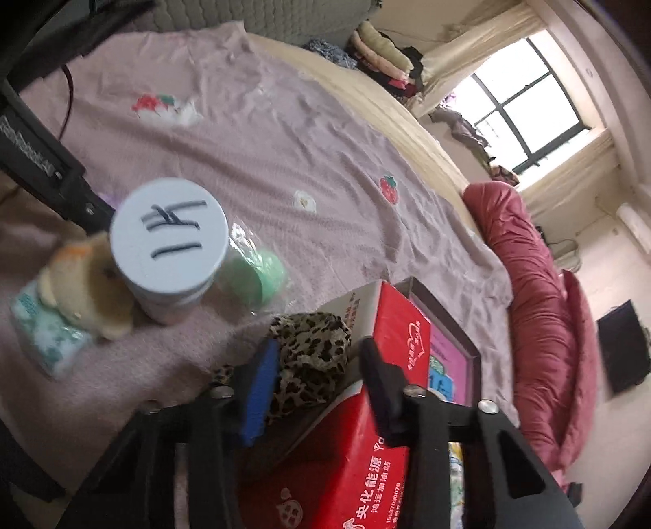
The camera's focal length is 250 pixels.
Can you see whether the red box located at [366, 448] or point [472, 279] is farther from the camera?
Point [472, 279]
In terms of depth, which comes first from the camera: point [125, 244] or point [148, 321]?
Point [125, 244]
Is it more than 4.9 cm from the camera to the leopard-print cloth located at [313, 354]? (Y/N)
Y
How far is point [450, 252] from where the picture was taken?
Approximately 50.0 cm
